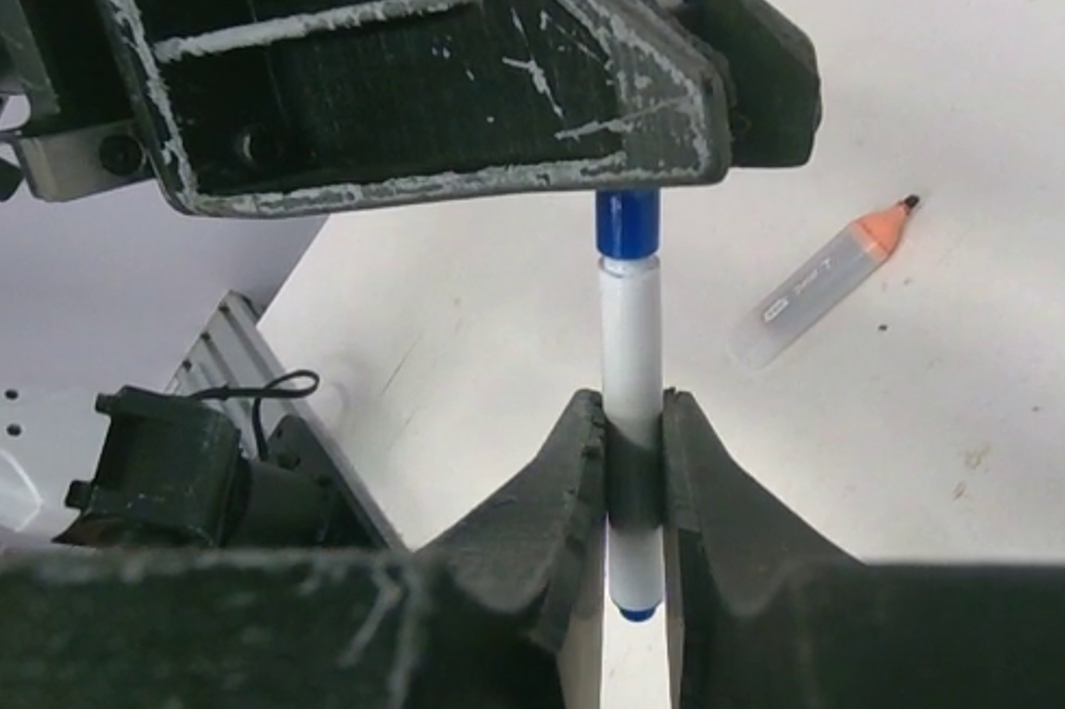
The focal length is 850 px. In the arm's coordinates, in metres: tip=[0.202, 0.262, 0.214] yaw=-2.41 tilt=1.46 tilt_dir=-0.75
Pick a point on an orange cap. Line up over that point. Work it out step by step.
Orange cap: at (876, 229)
Going straight down, the gripper lands at: (980, 608)
Error right in the picture ≈ -0.009 m
Error up in the picture ≈ 0.155 m
Picture right, in the arm's axes = (cos(yaw), sin(yaw)) = (cos(-2.41), sin(-2.41)) = (-0.744, -0.668)
Picture up, in the arm's axes = (-sin(yaw), cos(yaw)) = (0.668, -0.744)
Move = error right × picture right + error up × picture up = -0.009 × (-0.744, -0.668) + 0.155 × (0.668, -0.744) = (0.110, -0.109) m
Goal = tip + move = (0.202, 0.262) + (0.110, -0.109) = (0.312, 0.153) m
Length of the move = √(0.110² + (-0.109)²) = 0.155 m
Lined up before the move (within 0.02 m)? 0.155 ≥ 0.02, so no
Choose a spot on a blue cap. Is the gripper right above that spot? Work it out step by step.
Blue cap: at (627, 216)
Going straight down, the gripper lands at: (980, 608)
Error right in the picture ≈ 0.026 m, ignoring height (the point only appears left of the landing spot because of the viewpoint)
Error up in the picture ≈ 0.006 m
Picture right, in the arm's axes = (cos(yaw), sin(yaw)) = (cos(-2.41), sin(-2.41)) = (-0.744, -0.668)
Picture up, in the arm's axes = (-sin(yaw), cos(yaw)) = (0.668, -0.744)
Move = error right × picture right + error up × picture up = 0.026 × (-0.744, -0.668) + 0.006 × (0.668, -0.744) = (-0.015, -0.022) m
Goal = tip + move = (0.202, 0.262) + (-0.015, -0.022) = (0.187, 0.240) m
Length of the move = √((-0.015)² + (-0.022)²) = 0.027 m
Lined up (within 0.02 m)? 0.027 ≥ 0.02, so no
